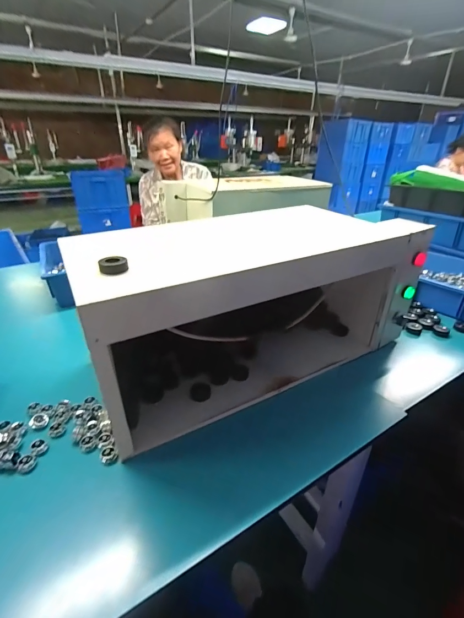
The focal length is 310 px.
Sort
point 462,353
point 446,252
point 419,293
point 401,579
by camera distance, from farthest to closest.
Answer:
point 446,252, point 419,293, point 462,353, point 401,579

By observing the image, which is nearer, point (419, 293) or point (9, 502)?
point (9, 502)

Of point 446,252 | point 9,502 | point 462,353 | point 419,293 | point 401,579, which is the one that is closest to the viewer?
point 9,502

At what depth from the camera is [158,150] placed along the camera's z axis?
5.342 ft

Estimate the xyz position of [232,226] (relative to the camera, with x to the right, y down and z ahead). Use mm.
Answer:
(1, -171, 642)

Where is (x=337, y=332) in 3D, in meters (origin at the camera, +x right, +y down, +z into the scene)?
(0.268, 0.061, 0.790)

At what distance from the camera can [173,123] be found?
65.98 inches

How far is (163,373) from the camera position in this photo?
24.69 inches

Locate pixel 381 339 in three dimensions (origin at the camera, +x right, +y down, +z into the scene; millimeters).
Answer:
(350, 71, 731)

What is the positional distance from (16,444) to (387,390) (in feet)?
2.691

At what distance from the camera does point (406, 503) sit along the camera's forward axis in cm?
62.8

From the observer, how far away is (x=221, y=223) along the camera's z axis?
0.652 metres

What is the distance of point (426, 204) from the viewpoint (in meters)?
1.250

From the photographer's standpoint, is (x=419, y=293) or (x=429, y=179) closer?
(x=419, y=293)

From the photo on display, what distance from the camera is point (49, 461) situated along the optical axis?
491 millimetres

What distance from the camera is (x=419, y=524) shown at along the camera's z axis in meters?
0.604

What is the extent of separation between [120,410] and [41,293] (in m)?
1.154

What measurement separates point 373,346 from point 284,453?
1.130ft

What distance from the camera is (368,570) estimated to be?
0.615 meters

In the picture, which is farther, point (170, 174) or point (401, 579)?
point (170, 174)

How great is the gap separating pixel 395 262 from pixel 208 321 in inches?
15.63

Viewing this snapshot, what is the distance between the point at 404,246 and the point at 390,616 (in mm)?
687

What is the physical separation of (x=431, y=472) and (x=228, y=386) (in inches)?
17.28
